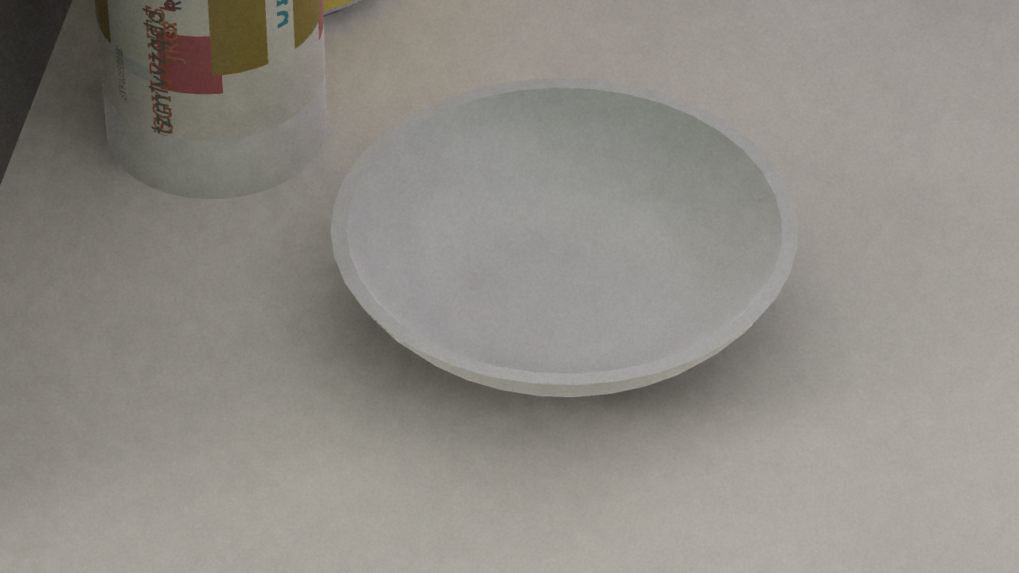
**Question:** So how far away from us is the bowl near <564, 235> in this picture?
**Answer:** 79.5cm

**Question:** the camera and the point at <636, 203> more than 200cm apart?
**Answer:** no

**Question:** Using depth, how far is the bowl near <564, 235> from the point at <489, 122>?
**Answer:** 2.8cm

